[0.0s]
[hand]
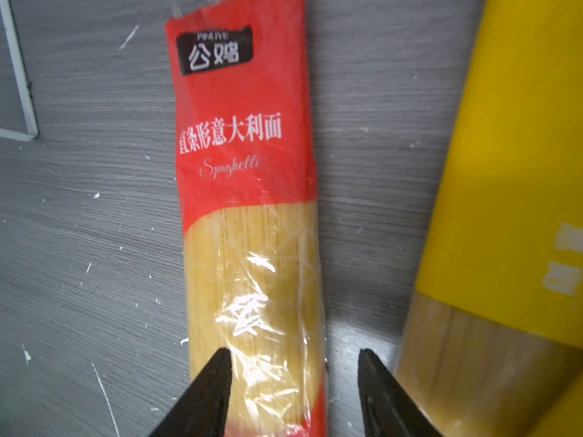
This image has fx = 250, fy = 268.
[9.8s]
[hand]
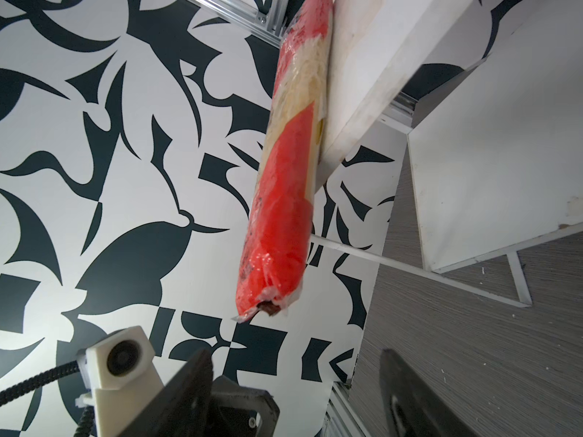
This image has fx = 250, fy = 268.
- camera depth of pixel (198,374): 83 millimeters
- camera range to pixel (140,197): 522 millimeters
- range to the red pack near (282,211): 117 millimeters
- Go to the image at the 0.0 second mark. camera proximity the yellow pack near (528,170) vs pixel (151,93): the yellow pack near (528,170)
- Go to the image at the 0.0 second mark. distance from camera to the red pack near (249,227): 122 millimeters
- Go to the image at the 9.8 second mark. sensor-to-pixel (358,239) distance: 661 millimeters
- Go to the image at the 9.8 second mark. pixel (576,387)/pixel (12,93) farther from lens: pixel (12,93)
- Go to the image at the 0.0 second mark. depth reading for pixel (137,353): 190 millimeters
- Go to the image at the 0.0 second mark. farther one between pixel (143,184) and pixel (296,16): pixel (143,184)
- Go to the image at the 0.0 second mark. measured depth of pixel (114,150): 194 millimeters
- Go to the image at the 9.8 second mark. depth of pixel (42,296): 475 millimeters
